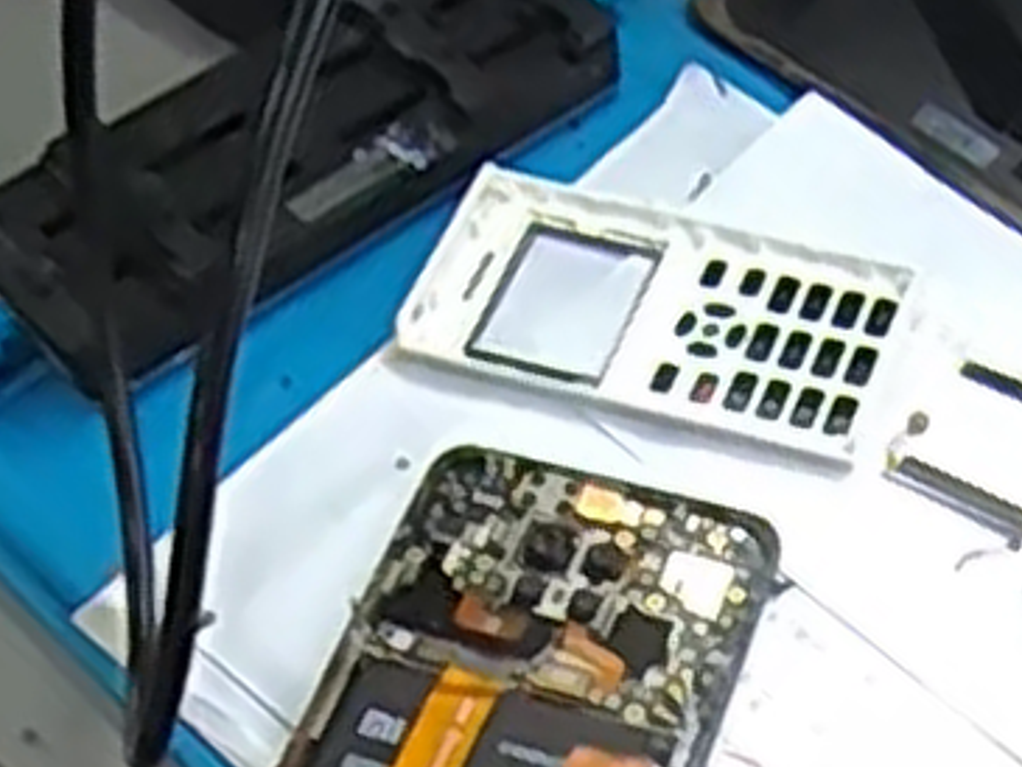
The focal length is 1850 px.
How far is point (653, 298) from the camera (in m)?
0.406
